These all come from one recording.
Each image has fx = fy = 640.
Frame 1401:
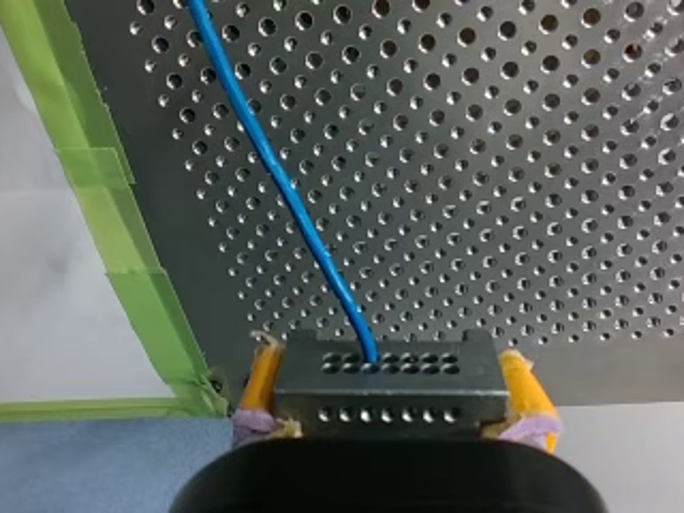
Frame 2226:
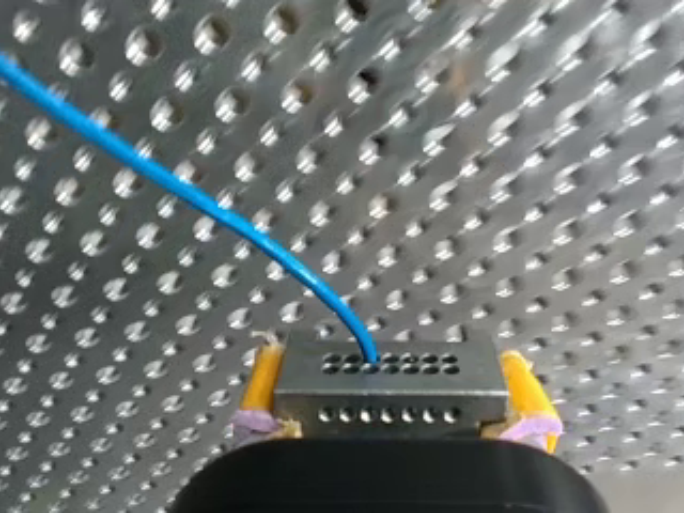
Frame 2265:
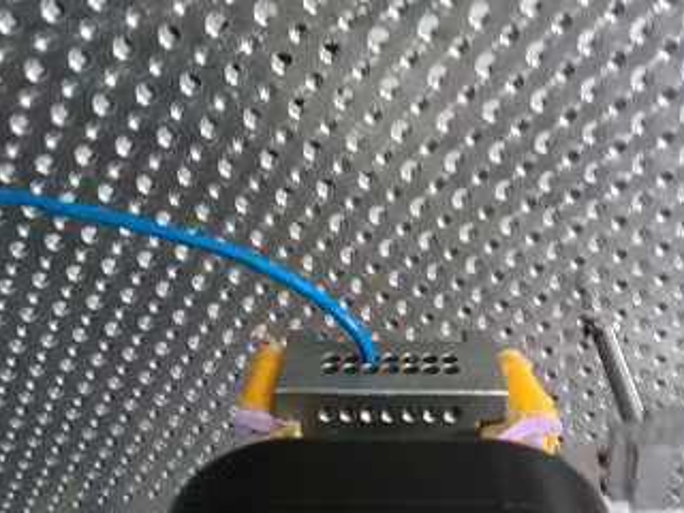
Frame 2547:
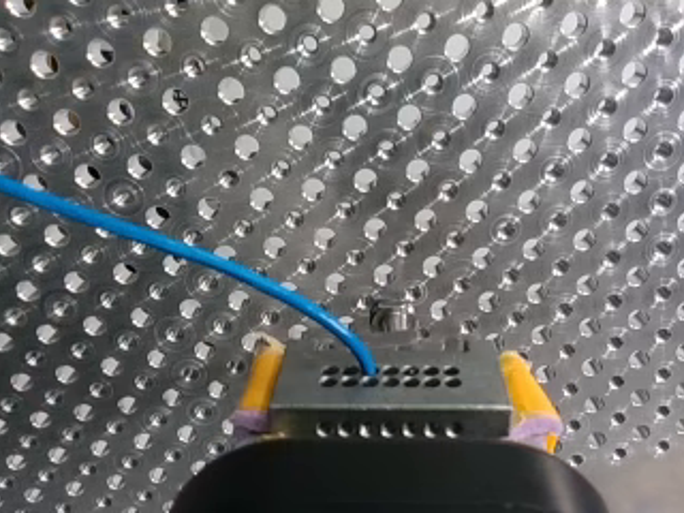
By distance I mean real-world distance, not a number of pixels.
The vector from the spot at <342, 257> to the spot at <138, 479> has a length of 14.7 cm.
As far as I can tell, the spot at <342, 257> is 25.5 cm from the camera.
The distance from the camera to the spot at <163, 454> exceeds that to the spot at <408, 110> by 6.4 cm.
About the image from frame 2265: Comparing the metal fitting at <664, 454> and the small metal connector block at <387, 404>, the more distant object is the metal fitting.
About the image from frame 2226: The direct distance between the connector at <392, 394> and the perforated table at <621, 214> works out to 13.5 cm.
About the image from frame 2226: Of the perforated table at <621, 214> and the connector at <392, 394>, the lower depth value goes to the connector.
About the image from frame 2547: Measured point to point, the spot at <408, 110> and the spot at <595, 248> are 9.3 cm apart.
